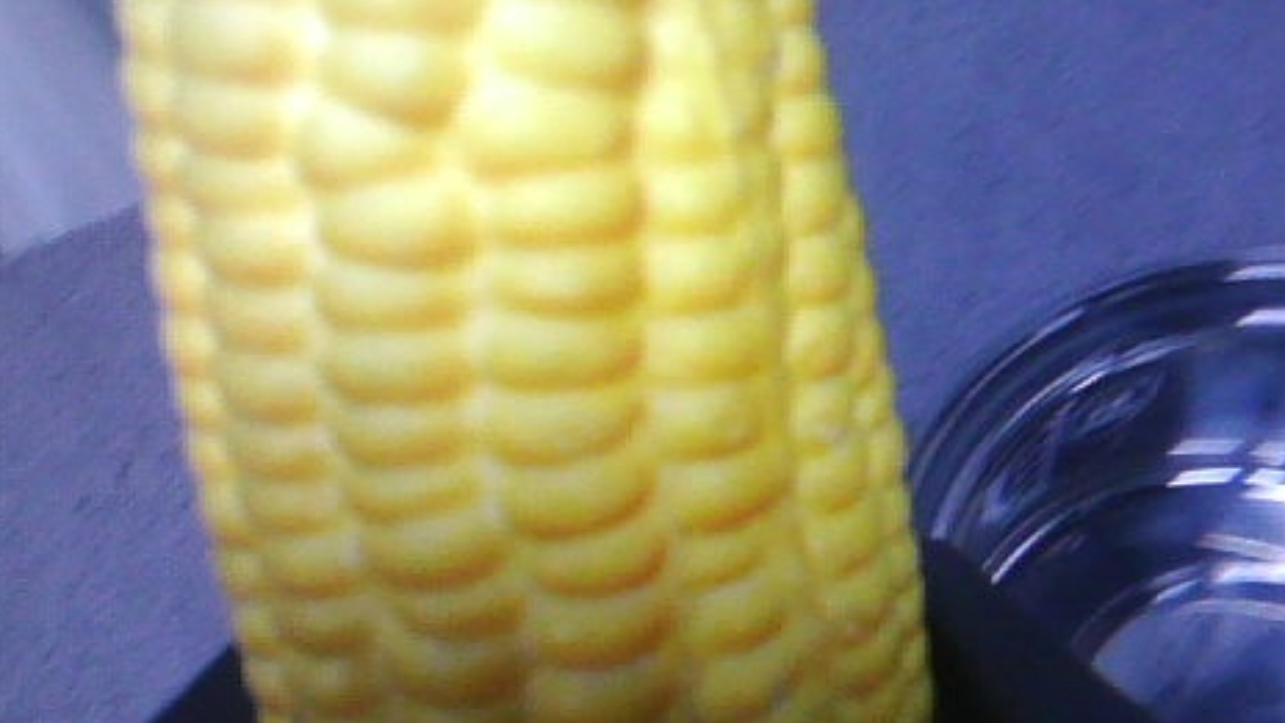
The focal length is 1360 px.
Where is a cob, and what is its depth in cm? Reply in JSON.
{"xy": [522, 339], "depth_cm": 7.5}
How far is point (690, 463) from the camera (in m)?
0.079
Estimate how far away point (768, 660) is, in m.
0.083
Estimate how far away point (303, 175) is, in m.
0.074
